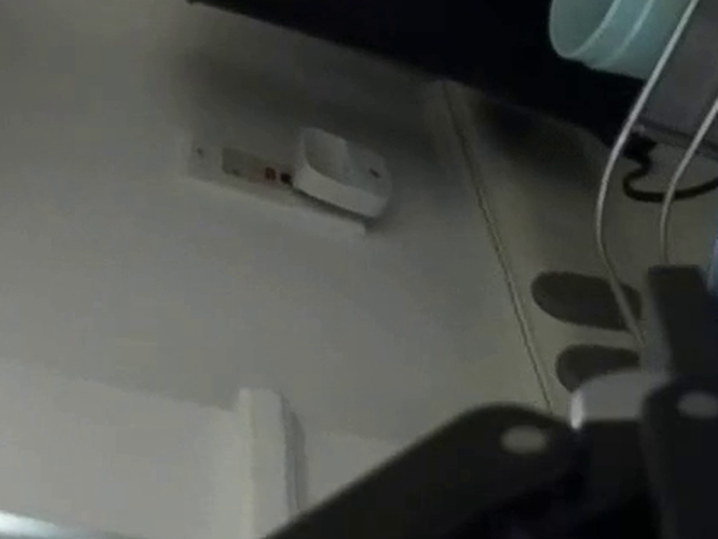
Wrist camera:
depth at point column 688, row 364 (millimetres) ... 136
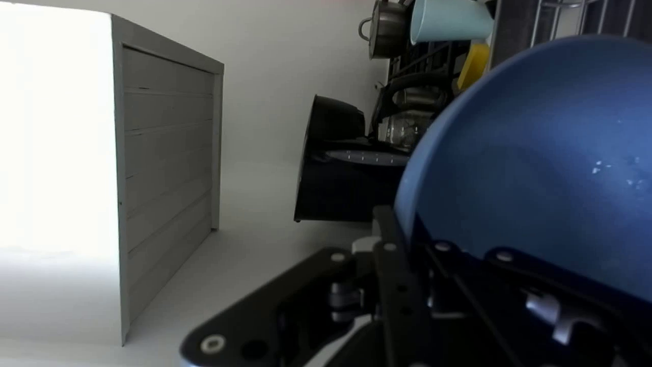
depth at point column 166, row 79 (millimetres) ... 470
